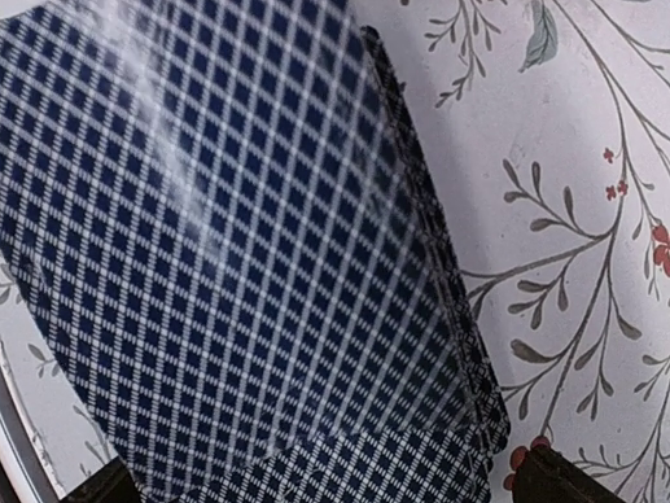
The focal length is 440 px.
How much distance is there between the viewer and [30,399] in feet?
0.305

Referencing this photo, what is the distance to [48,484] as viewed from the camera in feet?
0.354

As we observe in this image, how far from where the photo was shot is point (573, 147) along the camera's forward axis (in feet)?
0.341

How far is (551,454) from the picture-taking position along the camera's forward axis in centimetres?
8.4

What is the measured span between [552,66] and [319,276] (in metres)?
0.092

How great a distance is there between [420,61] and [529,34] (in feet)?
0.116

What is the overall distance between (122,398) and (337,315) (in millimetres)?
37

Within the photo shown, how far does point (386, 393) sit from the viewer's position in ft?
0.224

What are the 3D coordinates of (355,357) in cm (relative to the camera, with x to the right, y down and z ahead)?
(0.3, 1.6, 6.7)

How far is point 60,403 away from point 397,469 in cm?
8.5

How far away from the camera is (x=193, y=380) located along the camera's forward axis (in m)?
0.064

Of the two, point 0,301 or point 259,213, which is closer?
point 259,213

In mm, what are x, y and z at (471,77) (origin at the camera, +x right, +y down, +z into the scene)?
(35, -44, 103)

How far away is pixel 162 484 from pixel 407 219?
6.1cm

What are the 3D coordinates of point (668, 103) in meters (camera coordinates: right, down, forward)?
(0.105, -0.047, 0.107)

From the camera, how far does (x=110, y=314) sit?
2.37 inches

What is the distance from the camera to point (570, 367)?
0.101m

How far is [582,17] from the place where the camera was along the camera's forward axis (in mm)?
107

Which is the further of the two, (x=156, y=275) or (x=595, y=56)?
(x=595, y=56)

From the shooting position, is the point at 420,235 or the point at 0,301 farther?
the point at 0,301
